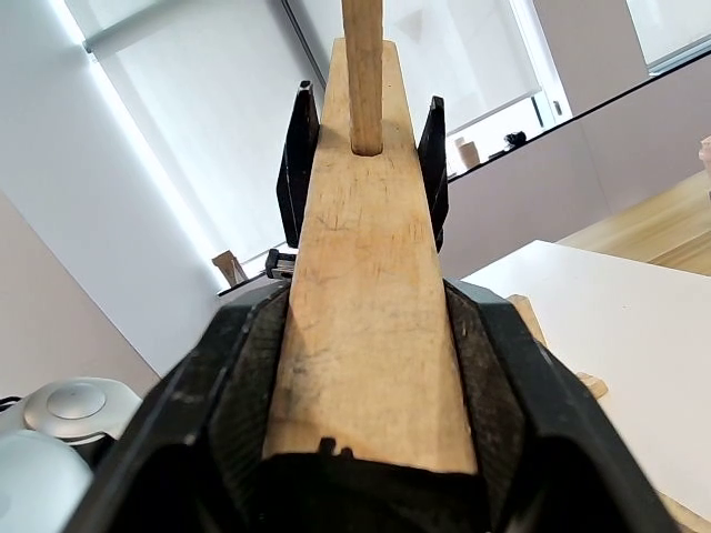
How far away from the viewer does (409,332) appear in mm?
80

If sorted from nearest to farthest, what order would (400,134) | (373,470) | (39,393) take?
(373,470) < (400,134) < (39,393)

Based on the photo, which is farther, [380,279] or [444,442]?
[380,279]

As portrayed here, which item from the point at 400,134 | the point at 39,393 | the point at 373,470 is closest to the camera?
the point at 373,470

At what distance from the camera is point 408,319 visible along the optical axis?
0.08m

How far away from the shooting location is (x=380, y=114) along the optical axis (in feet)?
0.37

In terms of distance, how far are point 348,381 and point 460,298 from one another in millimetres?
32

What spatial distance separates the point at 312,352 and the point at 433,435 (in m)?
0.03

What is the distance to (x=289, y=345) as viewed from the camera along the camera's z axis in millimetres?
78

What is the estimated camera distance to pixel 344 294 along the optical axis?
0.09 m

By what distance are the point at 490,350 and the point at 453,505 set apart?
0.097 feet

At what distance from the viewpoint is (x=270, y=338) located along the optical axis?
0.07m

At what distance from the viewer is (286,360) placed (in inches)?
2.97

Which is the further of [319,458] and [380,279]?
[380,279]

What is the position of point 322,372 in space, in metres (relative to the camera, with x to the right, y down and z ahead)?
(-0.009, 0.021, 0.074)

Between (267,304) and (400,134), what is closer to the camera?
(267,304)

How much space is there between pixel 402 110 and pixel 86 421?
0.31 m

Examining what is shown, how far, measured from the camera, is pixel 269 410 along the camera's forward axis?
0.233ft

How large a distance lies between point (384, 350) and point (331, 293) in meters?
0.02

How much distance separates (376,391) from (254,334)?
28mm

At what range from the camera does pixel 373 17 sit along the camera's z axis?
0.10m

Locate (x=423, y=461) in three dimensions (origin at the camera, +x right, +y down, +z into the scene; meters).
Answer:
(0.012, 0.035, 0.065)

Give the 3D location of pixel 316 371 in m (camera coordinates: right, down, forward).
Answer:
(-0.010, 0.021, 0.074)
